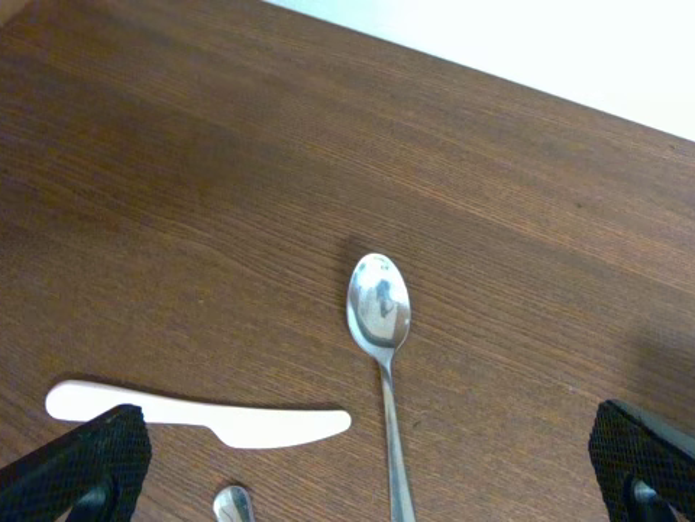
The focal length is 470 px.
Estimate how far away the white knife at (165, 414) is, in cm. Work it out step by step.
True span ≈ 17.2 cm
Endpoints: (45, 401), (336, 434)
Span in pixels = √((336 − 45)² + (434 − 401)²) = 293 px
Depth = focal length × true span / span in pixels = 470 × 17.2 / 293 = 27.6 cm
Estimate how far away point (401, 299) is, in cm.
29.9
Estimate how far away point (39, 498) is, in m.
0.066
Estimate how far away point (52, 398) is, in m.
0.275
